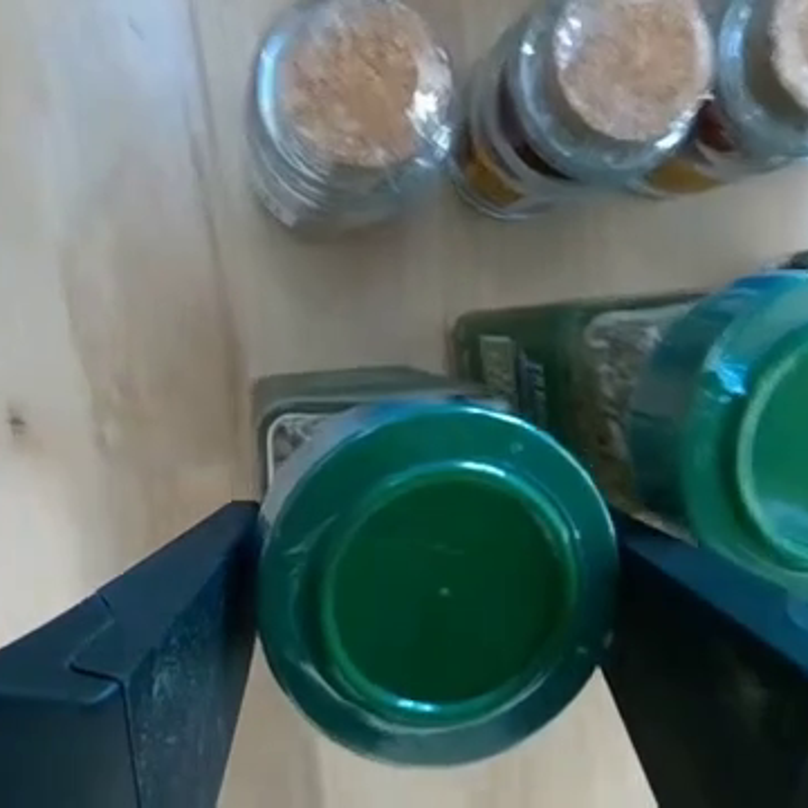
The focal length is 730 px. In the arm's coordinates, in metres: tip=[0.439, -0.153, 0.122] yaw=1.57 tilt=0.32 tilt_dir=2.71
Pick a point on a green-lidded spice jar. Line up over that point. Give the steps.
Green-lidded spice jar: at (434, 571)
Spot straight below the gripper: (420, 529)
Offset right in the image ≈ -0.004 m
Offset up in the image ≈ 0.001 m
Image right, in the arm's axes = (cos(yaw), sin(yaw)) = (cos(1.57), sin(1.57)) = (0.001, 1.000)
Image up, in the arm's axes = (-sin(yaw), cos(yaw)) = (-1.000, 0.001)
Move = offset right × image right + offset up × image up = -0.004 × (0.001, 1.000) + 0.001 × (-1.000, 0.001) = (-0.001, -0.004) m
Target = tip + move = (0.439, -0.153) + (-0.001, -0.004) = (0.438, -0.157) m
Length of the move = √((-0.001)² + (-0.004)²) = 0.004 m
Lined up before the move (within 0.02 m)? 0.004 < 0.02, so yes
